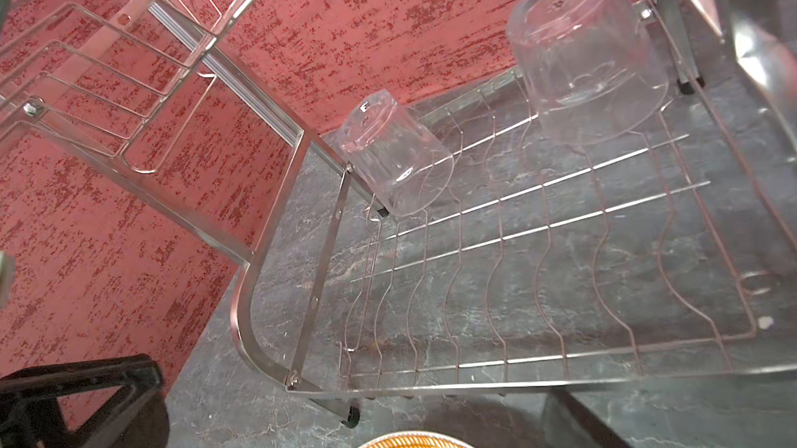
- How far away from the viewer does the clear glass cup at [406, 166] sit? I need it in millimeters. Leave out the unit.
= 356
